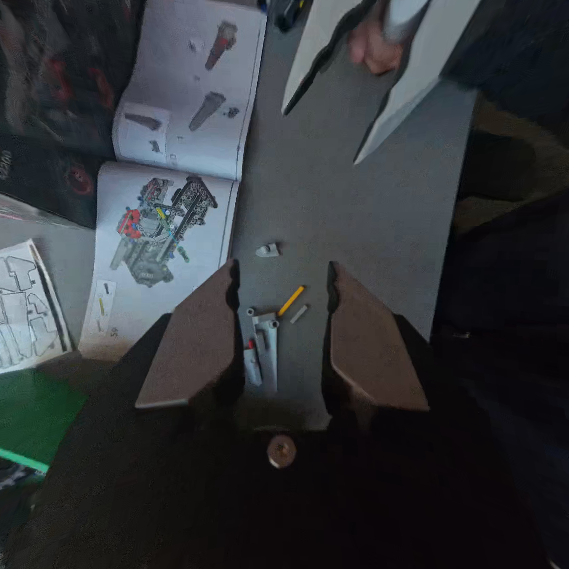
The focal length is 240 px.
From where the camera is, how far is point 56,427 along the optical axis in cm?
16.7

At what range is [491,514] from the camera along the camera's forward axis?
0.146 feet

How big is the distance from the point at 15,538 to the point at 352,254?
0.39 metres

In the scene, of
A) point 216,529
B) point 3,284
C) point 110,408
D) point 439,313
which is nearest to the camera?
point 216,529

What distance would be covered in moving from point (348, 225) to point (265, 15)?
0.805 ft

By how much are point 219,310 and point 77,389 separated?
0.24 m

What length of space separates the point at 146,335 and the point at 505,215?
41.5 centimetres

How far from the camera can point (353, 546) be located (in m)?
0.04

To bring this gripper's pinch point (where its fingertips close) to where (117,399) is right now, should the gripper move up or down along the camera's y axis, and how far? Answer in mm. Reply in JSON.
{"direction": "down", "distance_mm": 45}

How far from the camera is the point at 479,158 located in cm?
35.9

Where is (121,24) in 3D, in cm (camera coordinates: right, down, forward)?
(-15.2, -24.2, 22.2)

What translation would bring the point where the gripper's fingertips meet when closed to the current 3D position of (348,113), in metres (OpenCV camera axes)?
(0.071, -0.176, 0.114)

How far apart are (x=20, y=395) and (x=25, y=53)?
0.769 feet

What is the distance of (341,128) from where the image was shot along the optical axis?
10.46 inches

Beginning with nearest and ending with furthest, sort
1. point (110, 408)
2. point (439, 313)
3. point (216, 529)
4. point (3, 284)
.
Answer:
point (216, 529), point (110, 408), point (3, 284), point (439, 313)

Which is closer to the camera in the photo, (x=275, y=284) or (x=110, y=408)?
(x=110, y=408)

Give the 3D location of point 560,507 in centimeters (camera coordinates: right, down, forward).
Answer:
(22.2, 17.9, 19.2)

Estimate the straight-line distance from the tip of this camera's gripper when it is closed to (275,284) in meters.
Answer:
0.10

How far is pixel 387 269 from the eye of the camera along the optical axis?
0.27 m

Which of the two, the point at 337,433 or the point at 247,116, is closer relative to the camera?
the point at 337,433

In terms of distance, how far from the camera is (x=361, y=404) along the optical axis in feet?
0.21

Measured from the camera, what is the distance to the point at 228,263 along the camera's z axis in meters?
0.12

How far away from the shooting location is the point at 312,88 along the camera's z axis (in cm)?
26.4

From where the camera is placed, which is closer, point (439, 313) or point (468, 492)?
point (468, 492)

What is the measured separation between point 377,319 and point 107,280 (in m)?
0.26

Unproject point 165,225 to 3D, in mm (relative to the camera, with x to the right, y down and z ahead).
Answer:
(-117, -58, 234)

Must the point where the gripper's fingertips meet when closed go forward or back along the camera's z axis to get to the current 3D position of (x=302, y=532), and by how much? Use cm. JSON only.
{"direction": "back", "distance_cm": 11.2}
